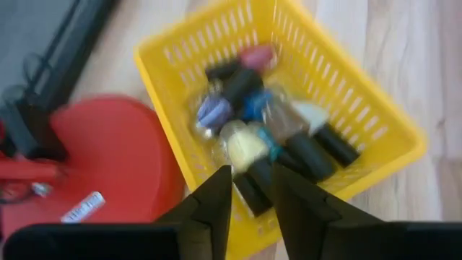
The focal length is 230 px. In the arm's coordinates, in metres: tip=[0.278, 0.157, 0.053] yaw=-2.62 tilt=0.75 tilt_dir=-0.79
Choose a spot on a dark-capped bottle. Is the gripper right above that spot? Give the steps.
Dark-capped bottle: pixel (254, 189)
Spot straight below the gripper: (263, 184)
Offset right in the image ≈ -0.006 m
Offset up in the image ≈ -0.002 m
Image right, in the arm's axes = (cos(yaw), sin(yaw)) = (cos(-2.62), sin(-2.62)) = (-0.867, -0.498)
Image up, in the arm's axes = (-sin(yaw), cos(yaw)) = (0.498, -0.867)
Move = offset right × image right + offset up × image up = -0.006 × (-0.867, -0.498) + (-0.002) × (0.498, -0.867) = (0.004, 0.005) m
New position = tip + move = (0.278, 0.157) + (0.004, 0.005) = (0.282, 0.162) m
Distance to move = √(0.004² + 0.005²) = 0.006 m
Lined up (within 0.02 m)? 0.006 < 0.02, so yes
